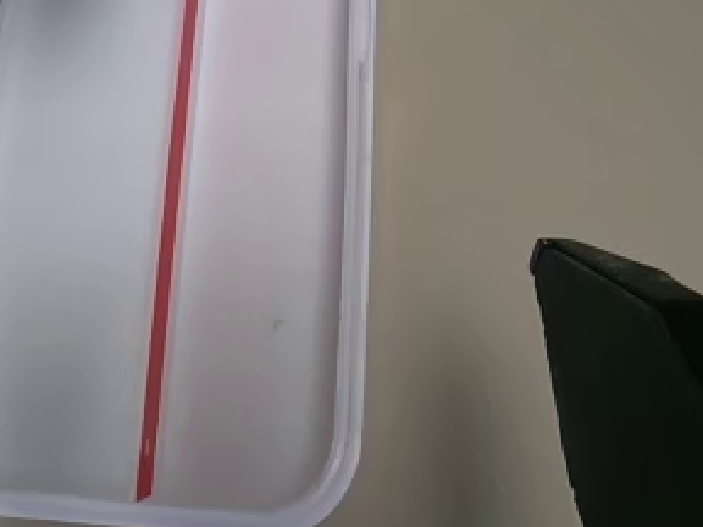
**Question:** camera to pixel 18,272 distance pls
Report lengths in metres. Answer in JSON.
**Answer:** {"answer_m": 0.188}

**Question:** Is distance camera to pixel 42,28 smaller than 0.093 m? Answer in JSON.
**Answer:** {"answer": false}

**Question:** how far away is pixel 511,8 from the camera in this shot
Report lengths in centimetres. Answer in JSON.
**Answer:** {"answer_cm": 20.5}

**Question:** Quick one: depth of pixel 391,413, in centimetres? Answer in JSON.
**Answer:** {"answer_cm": 18.0}

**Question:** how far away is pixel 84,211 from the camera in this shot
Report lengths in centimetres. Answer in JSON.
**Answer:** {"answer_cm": 19.2}

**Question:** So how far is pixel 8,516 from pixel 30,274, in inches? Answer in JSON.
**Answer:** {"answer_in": 1.9}

